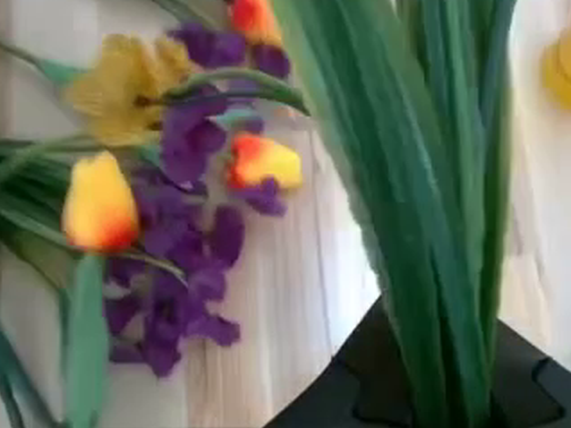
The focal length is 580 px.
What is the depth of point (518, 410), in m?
0.06
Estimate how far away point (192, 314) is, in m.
0.29
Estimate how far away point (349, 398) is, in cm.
6.4
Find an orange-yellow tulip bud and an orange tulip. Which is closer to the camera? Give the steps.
Orange-yellow tulip bud: pixel (265, 162), depth ≈ 31.1 cm
Orange tulip: pixel (99, 215), depth ≈ 27.1 cm
Depths: 27.1 < 31.1
Closer: orange tulip
